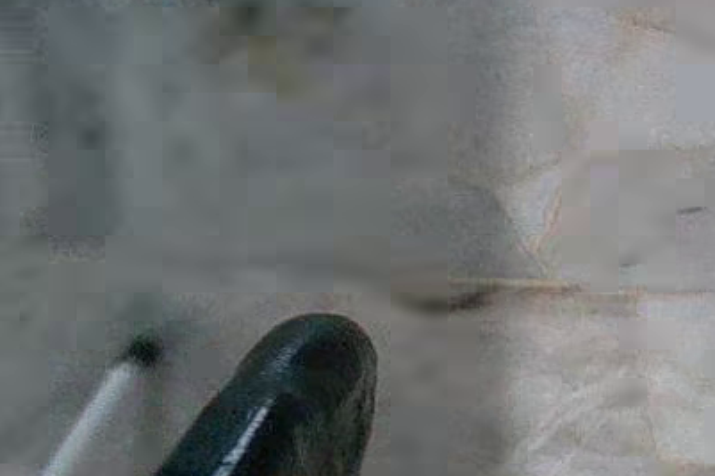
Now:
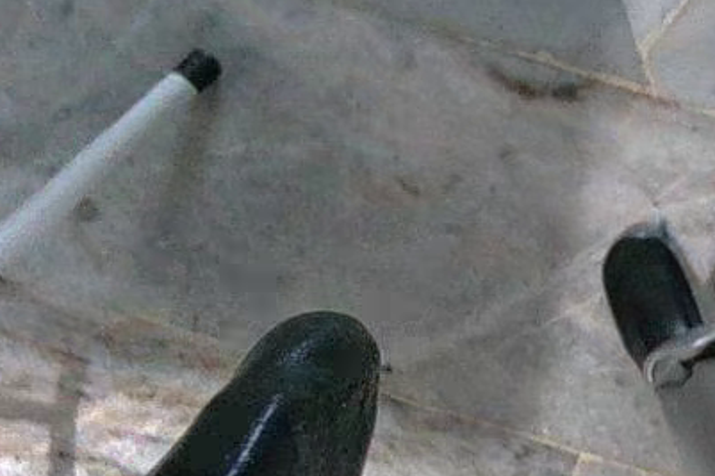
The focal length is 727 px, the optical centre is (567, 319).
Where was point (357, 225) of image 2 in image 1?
hidden
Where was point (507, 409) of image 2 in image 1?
out of view
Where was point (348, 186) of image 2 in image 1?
hidden
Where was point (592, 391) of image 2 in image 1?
out of view
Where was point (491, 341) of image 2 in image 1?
out of view
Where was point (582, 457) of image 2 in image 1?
out of view
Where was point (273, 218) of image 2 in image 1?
hidden
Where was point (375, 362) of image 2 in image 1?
on the gripper
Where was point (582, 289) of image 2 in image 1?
out of view
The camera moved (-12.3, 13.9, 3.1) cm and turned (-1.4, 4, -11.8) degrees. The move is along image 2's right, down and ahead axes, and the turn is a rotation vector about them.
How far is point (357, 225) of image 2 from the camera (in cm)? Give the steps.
In image 1: hidden, so can't triangulate
Depth ≈ 62.5 cm
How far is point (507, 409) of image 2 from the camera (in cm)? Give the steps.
In image 1: out of view, so can't triangulate
Depth ≈ 63.1 cm
